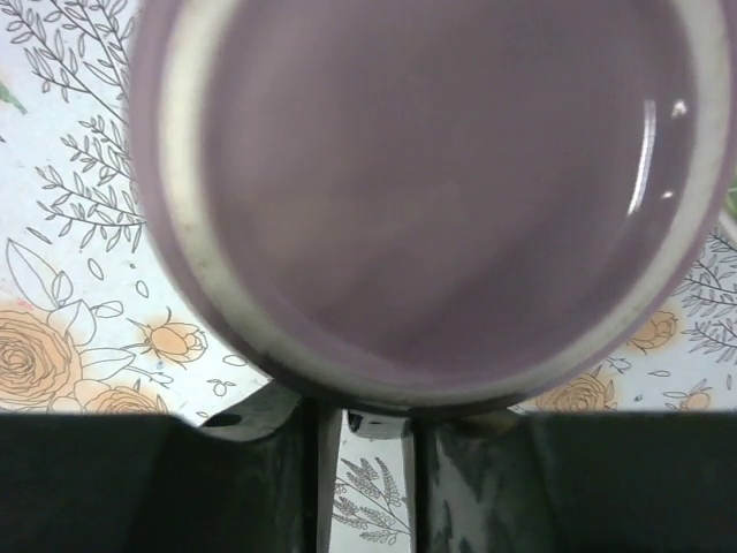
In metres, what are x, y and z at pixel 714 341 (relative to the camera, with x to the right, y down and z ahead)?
(0.131, 0.023, 0.171)

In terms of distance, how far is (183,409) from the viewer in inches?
6.62

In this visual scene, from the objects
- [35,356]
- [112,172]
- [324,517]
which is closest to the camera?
[324,517]

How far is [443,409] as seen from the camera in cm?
8.2

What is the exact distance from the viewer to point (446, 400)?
0.279ft

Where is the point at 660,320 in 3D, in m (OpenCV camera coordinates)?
(0.107, 0.015, 0.166)

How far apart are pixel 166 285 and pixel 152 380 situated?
39mm

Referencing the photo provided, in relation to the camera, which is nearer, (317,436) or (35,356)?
(317,436)

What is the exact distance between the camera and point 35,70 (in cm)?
12.5

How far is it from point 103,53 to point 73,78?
0.012 m

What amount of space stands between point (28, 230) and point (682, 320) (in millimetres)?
228

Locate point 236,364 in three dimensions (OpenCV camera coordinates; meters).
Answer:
(-0.049, 0.030, 0.162)

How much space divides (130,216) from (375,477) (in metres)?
0.135

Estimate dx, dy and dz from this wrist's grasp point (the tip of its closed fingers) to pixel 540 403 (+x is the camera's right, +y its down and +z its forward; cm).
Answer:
(6.8, 2.9, 2.8)

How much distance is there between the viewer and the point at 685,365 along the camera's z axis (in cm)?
17.4

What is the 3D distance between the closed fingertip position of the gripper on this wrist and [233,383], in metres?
0.055

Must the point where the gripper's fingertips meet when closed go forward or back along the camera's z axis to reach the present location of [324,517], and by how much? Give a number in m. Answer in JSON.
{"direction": "back", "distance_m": 0.059}

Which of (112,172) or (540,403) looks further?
(540,403)

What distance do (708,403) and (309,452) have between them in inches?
7.26

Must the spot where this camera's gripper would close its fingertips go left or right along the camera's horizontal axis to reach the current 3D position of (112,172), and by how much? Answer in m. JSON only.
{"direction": "left", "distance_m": 0.077}

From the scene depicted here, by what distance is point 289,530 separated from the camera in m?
0.067

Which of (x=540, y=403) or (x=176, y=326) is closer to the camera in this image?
(x=176, y=326)

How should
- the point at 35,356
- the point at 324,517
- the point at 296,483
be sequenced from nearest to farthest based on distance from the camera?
the point at 296,483, the point at 324,517, the point at 35,356

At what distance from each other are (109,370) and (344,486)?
0.102 meters

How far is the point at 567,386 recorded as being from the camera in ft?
0.573

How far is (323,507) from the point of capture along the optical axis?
0.086m

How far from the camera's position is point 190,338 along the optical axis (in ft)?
0.517
